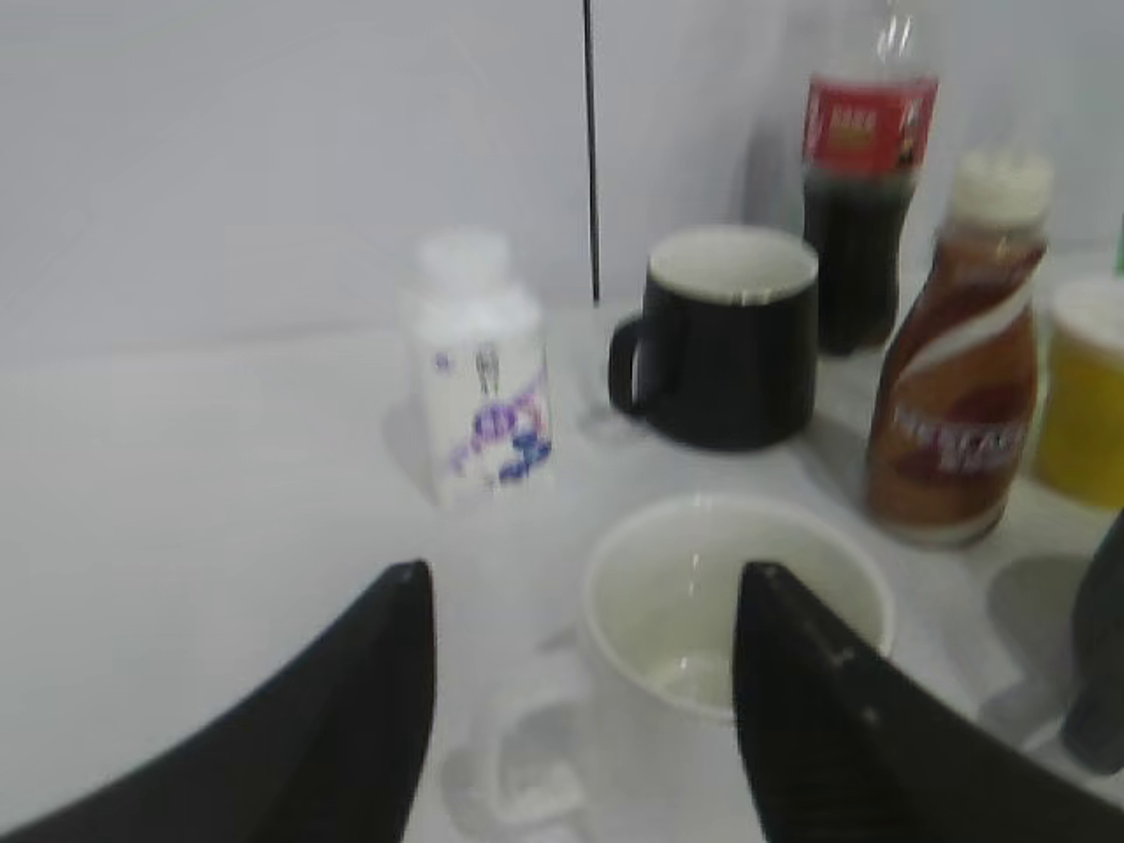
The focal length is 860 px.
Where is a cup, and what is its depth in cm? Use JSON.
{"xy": [715, 360], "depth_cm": 40.1}
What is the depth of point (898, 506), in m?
0.359
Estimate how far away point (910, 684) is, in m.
0.086
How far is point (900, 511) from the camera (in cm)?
36.0
